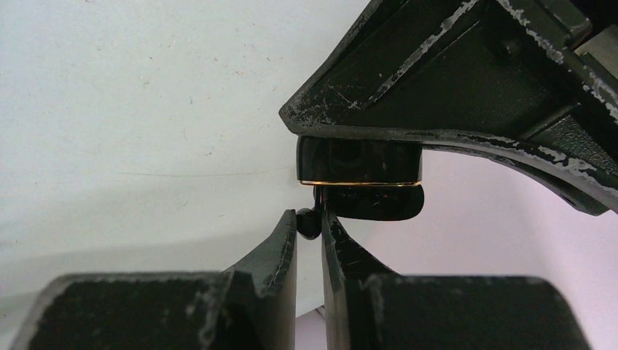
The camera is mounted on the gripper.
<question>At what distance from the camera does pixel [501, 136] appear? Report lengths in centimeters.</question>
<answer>About 9.0 centimeters.</answer>
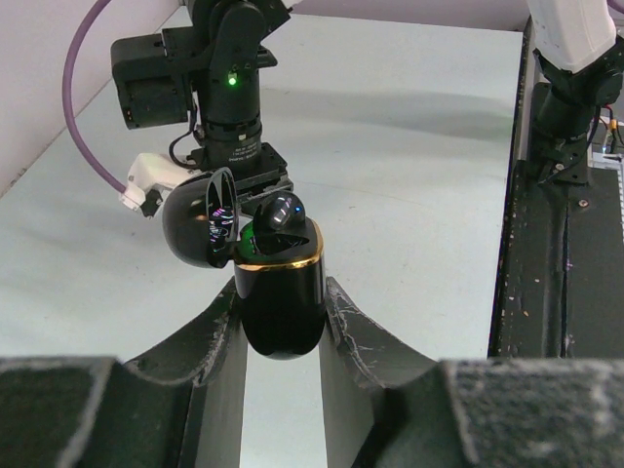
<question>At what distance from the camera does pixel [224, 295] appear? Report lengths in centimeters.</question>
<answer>About 12.4 centimeters.</answer>
